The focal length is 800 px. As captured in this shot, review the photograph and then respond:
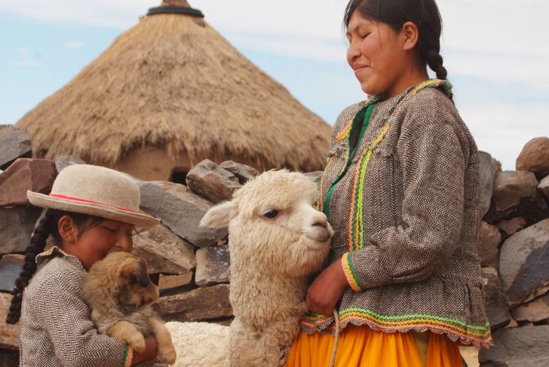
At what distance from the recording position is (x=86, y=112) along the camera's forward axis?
34.4 feet

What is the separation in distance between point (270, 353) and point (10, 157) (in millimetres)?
2178

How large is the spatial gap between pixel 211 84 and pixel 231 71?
0.63m

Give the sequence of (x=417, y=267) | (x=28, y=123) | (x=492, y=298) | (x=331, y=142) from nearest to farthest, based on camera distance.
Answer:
(x=417, y=267)
(x=331, y=142)
(x=492, y=298)
(x=28, y=123)

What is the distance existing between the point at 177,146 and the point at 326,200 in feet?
24.2

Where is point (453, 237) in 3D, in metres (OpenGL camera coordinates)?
(0.52, -0.16, -2.31)

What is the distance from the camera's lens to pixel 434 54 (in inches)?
102

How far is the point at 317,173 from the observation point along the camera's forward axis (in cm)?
408

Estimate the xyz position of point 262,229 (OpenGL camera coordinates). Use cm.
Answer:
(-4, -15, -256)

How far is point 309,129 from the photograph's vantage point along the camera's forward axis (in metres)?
11.3

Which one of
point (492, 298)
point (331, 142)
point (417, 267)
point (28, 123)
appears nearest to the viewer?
point (417, 267)

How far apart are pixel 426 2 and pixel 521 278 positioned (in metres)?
1.81

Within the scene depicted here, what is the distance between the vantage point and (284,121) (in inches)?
432

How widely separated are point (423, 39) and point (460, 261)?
0.72 m

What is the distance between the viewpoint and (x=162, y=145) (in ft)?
32.7

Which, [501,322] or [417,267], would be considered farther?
[501,322]

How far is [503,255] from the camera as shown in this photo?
391 centimetres

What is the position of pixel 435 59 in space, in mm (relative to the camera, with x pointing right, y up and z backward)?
(520, 402, -2592)

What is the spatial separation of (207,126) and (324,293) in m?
7.78

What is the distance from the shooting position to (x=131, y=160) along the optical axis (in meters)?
10.1

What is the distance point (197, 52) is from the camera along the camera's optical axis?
1138 centimetres

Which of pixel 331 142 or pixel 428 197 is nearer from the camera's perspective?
pixel 428 197
